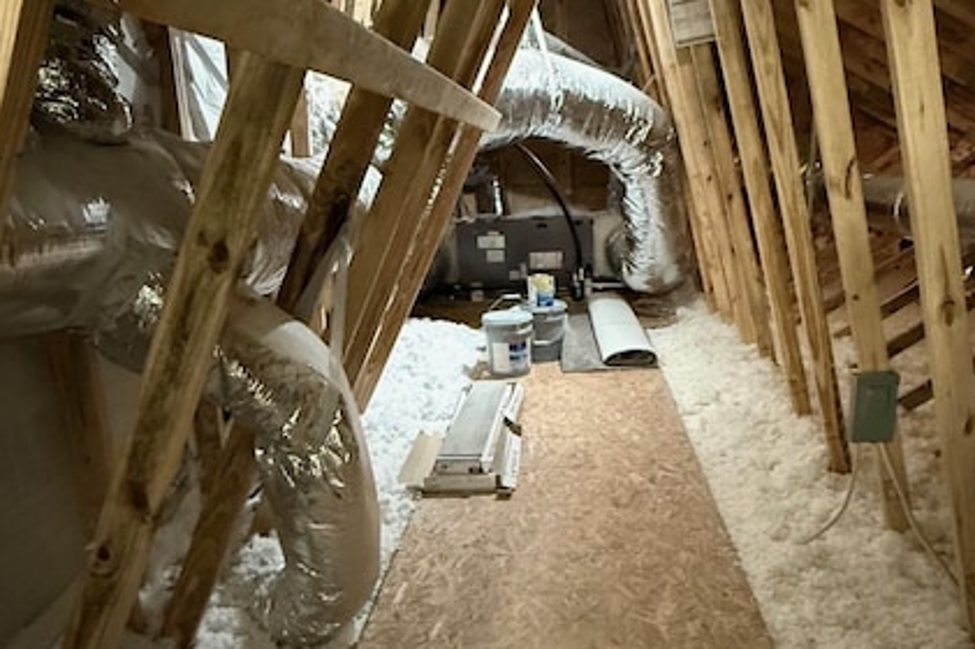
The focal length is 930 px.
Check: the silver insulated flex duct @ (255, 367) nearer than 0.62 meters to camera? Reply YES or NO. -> NO
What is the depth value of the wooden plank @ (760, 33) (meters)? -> The camera is 2.06 meters from the wooden plank @ (760, 33).
